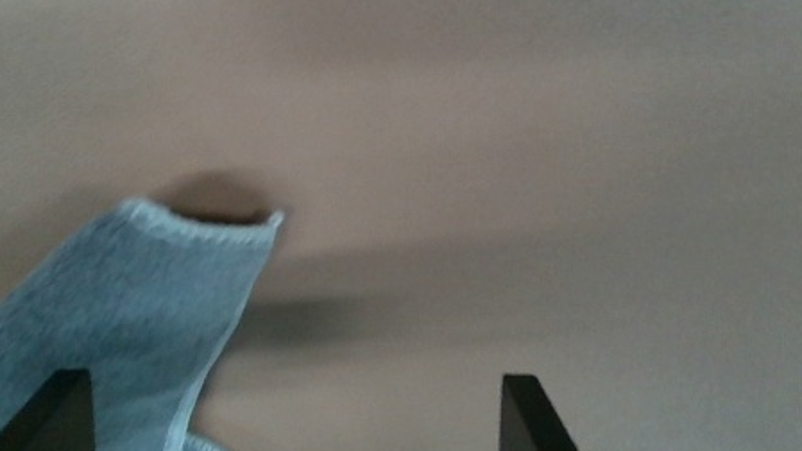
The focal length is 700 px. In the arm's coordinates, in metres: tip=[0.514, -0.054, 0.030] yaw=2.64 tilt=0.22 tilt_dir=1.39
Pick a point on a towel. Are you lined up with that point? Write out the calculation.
Towel: pixel (122, 305)
Spot straight below the gripper: (302, 310)
Offset right in the picture ≈ -0.041 m
Offset up in the picture ≈ 0.021 m
Picture right, in the arm's axes = (cos(yaw), sin(yaw)) = (cos(2.64), sin(2.64)) = (-0.877, 0.481)
Picture up, in the arm's axes = (-sin(yaw), cos(yaw)) = (-0.481, -0.877)
Move = offset right × picture right + offset up × picture up = -0.041 × (-0.877, 0.481) + 0.021 × (-0.481, -0.877) = (0.026, -0.038) m
Target = tip + move = (0.514, -0.054) + (0.026, -0.038) = (0.540, -0.092) m
Distance to move = √(0.026² + (-0.038)²) = 0.046 m
Lined up (within 0.02 m)? 0.046 ≥ 0.02, so no
